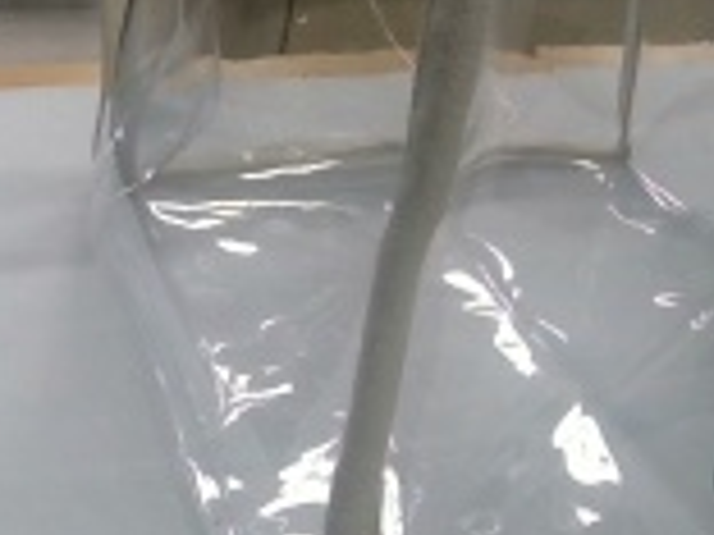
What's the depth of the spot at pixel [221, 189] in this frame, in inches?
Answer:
Roughly 14.1 in
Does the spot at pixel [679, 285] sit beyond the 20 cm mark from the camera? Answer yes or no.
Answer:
Yes
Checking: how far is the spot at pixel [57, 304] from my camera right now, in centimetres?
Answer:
Roughly 28.2 cm
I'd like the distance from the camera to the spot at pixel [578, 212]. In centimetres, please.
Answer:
Roughly 37.1 cm
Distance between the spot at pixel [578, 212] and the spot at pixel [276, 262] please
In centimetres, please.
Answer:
Roughly 11.8 cm
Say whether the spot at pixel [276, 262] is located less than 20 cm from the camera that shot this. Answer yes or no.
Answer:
No
